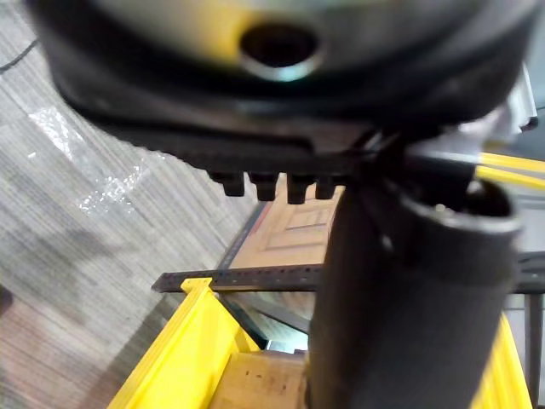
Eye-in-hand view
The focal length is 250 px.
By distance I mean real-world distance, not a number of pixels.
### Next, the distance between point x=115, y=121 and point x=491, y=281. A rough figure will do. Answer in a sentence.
distance from point x=115, y=121 to point x=491, y=281 is roughly 8 cm

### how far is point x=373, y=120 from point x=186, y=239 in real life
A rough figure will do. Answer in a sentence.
The segment joining point x=186, y=239 and point x=373, y=120 has a length of 89 cm.

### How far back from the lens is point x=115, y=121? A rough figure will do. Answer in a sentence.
The range from the camera to point x=115, y=121 is 5 cm.

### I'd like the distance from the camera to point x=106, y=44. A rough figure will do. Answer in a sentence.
Along the camera's viewing axis, point x=106, y=44 is 4 cm out.

